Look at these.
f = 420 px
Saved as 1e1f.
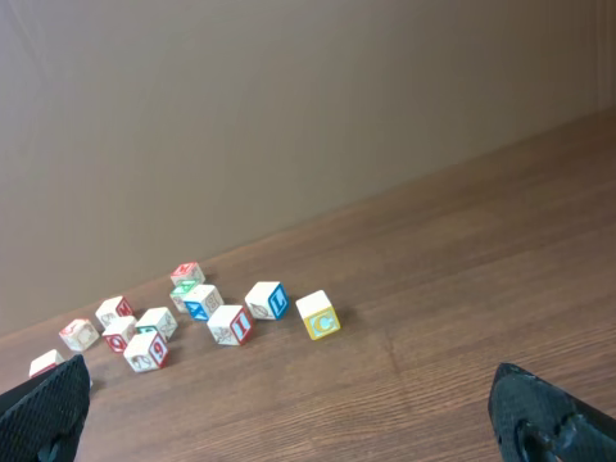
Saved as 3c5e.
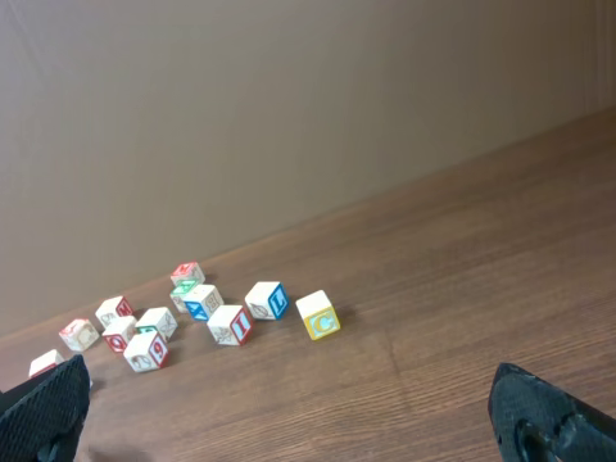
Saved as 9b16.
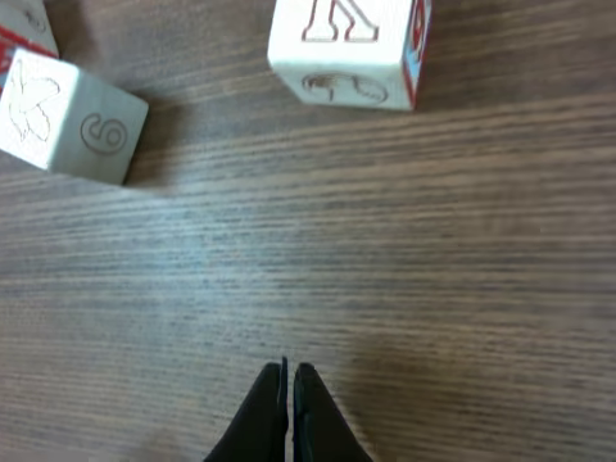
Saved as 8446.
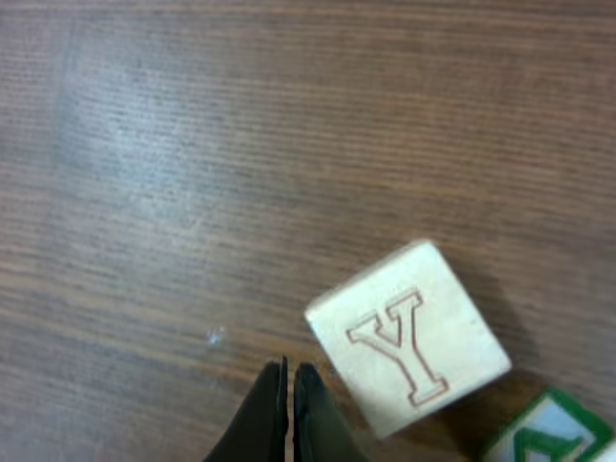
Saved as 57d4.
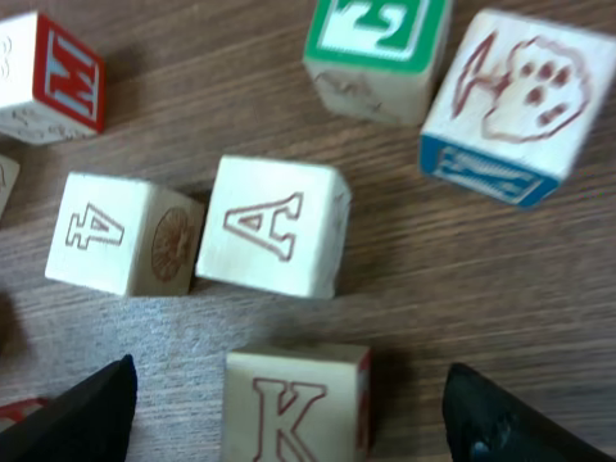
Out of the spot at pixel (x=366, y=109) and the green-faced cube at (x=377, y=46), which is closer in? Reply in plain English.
The green-faced cube at (x=377, y=46) sits closer.
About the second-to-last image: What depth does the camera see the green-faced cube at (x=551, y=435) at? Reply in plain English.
I'd say 9.2 centimeters.
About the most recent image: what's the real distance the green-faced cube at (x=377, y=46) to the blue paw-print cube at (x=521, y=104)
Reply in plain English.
I'd say 3.4 centimeters.
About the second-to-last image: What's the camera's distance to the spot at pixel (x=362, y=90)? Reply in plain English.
Somewhere near 11.8 centimeters.
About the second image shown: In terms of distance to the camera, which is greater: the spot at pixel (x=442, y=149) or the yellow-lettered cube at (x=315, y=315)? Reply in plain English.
The spot at pixel (x=442, y=149) is the farther one.
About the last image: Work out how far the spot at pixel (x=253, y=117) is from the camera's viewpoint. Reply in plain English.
The camera is 13.6 centimeters from the spot at pixel (x=253, y=117).
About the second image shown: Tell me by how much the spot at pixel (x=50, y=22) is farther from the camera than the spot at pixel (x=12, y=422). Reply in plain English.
Around 42.7 centimeters, I think.
